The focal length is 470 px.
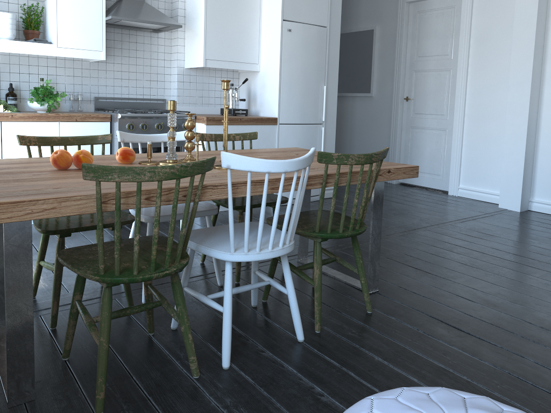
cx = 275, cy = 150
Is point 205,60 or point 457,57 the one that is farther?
point 457,57

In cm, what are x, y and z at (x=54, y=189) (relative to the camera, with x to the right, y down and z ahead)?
(-73, 13, 157)

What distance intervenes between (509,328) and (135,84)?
3.70 metres

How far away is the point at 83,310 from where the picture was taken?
174 cm

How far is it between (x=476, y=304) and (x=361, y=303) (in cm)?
62

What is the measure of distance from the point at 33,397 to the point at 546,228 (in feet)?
13.6

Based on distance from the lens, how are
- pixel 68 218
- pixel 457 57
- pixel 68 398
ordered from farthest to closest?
pixel 457 57 > pixel 68 218 > pixel 68 398

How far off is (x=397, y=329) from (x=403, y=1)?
15.9 feet

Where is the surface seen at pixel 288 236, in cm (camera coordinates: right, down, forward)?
(5, 36, 195)

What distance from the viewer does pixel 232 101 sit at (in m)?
4.74

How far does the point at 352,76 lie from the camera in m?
6.83

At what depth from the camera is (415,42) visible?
19.8 feet

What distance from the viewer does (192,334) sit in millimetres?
2075

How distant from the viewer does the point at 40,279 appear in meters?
2.64

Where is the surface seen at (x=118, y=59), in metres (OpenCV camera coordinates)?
(-1.47, -0.85, 4.46)

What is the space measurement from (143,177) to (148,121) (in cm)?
262

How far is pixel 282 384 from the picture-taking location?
5.68ft

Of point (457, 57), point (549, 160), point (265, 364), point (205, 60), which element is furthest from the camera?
point (457, 57)

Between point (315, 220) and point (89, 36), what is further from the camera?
point (89, 36)

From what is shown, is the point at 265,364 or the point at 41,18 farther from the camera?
the point at 41,18

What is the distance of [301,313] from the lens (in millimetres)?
2325

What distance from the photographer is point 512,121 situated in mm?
4835

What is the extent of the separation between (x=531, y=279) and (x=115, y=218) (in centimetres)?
257
